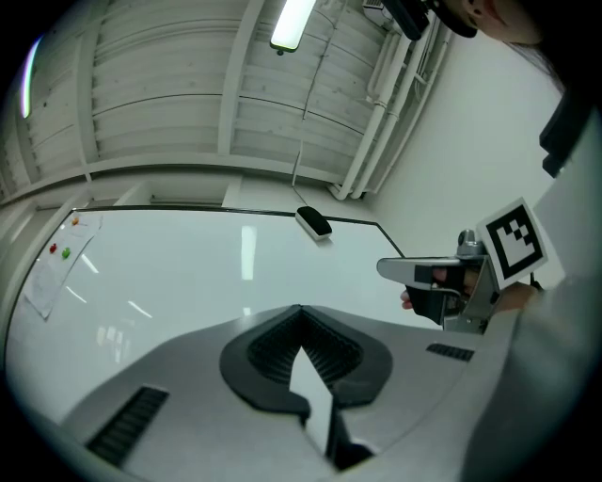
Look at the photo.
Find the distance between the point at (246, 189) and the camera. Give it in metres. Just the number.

1.102

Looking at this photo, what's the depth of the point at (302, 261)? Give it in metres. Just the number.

0.316

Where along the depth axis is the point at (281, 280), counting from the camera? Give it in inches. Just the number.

10.5

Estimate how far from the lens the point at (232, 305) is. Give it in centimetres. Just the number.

20.6

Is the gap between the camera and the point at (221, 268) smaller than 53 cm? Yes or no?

Yes.

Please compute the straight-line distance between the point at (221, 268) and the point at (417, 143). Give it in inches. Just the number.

71.7

